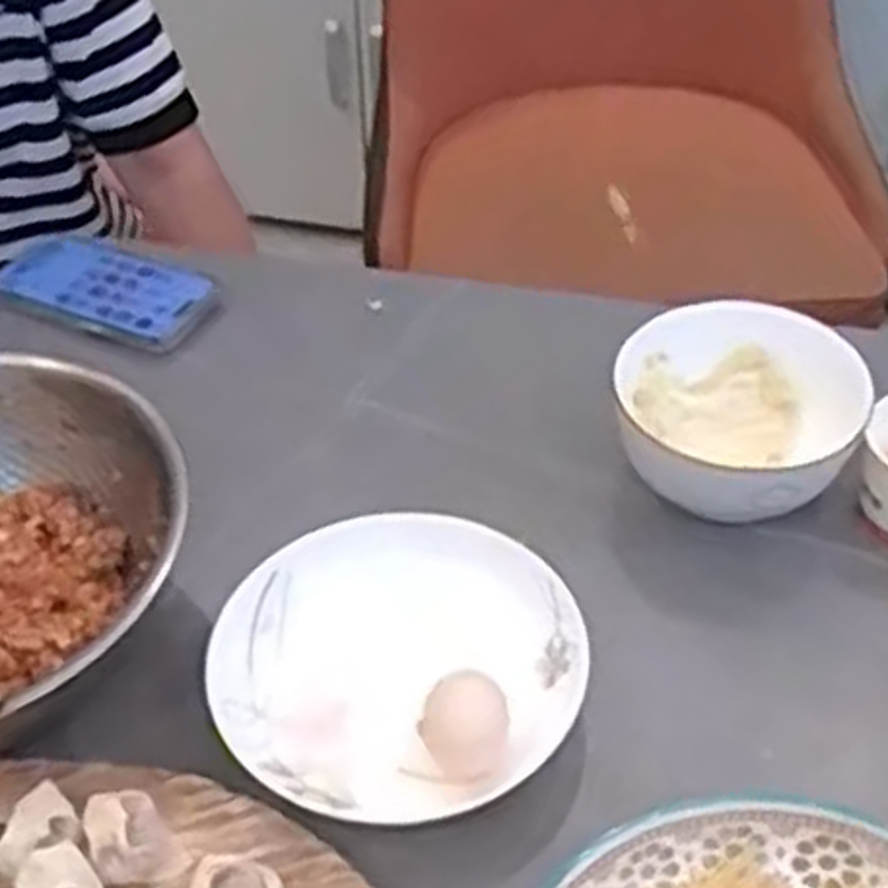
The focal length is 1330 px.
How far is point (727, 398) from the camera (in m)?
0.689
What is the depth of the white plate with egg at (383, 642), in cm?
63.5
